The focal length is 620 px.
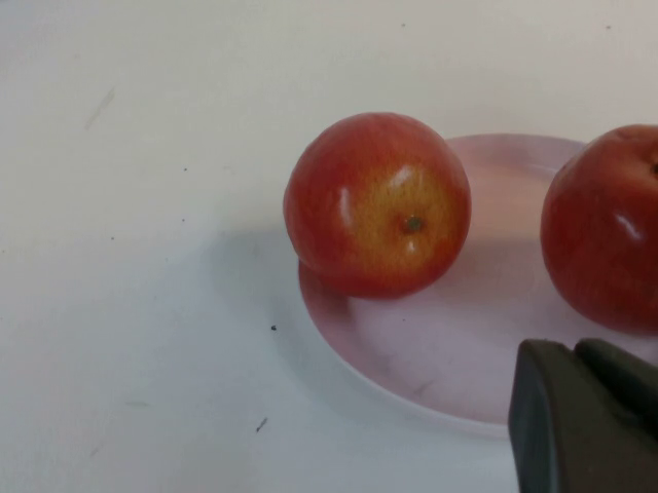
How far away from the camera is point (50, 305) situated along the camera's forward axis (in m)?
0.324

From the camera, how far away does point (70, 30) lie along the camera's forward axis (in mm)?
600

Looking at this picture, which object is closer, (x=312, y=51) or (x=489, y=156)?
(x=489, y=156)

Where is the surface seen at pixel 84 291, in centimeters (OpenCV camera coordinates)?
(-12.6, 1.6, 32.8)

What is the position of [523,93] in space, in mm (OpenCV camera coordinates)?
(129, -109, 408)

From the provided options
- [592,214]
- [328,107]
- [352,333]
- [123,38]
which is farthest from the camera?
[123,38]

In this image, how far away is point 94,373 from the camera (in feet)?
0.942

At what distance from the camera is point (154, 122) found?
17.60 inches

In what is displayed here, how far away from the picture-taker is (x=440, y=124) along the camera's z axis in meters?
0.396

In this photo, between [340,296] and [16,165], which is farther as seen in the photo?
[16,165]

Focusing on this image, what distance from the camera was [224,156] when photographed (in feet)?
1.323

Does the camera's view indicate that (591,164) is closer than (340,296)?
Yes

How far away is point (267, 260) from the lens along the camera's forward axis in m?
0.327

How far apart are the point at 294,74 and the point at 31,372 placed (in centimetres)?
28.6

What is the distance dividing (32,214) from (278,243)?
0.539ft

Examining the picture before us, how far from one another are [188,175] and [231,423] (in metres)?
0.188

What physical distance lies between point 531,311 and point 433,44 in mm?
274

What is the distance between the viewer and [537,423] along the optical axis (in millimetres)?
84

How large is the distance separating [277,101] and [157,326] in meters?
0.209

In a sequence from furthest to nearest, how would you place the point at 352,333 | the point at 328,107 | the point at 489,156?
the point at 328,107, the point at 489,156, the point at 352,333

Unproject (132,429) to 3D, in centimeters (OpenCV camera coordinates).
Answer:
(-8.1, 7.1, 26.2)

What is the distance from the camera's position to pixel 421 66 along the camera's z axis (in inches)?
17.86

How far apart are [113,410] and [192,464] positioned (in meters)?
0.049
